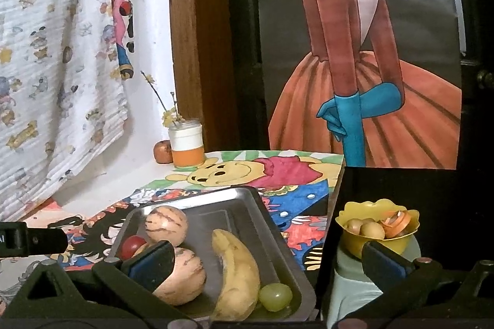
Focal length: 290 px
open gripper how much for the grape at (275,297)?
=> 27 mm
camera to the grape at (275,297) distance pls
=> 212 mm
